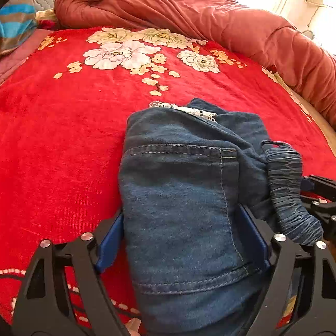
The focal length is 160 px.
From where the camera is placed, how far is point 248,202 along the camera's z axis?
10.1 centimetres

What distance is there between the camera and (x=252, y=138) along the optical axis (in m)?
0.171

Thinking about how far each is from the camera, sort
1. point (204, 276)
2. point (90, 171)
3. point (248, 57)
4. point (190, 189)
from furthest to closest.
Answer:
point (248, 57) → point (90, 171) → point (190, 189) → point (204, 276)

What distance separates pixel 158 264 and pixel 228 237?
0.046m

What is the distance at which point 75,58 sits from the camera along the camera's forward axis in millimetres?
226

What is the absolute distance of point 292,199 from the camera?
89 mm

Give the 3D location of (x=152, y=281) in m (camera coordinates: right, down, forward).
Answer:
(-0.010, 0.060, 0.069)

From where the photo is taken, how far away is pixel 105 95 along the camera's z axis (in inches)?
7.08

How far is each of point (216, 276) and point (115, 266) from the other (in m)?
0.070

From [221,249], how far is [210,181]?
46 millimetres

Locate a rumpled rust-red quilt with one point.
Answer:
[261,33]

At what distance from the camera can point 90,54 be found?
9.42 inches

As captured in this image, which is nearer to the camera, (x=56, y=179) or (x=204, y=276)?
(x=204, y=276)

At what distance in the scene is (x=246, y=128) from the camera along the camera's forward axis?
0.574 ft

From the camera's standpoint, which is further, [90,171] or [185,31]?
[185,31]

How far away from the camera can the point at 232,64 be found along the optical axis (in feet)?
1.124

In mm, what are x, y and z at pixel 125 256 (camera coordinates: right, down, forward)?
(-32, 64, 100)

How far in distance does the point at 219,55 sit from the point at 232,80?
13.9cm

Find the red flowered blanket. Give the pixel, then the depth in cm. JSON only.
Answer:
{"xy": [54, 142], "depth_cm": 13.3}
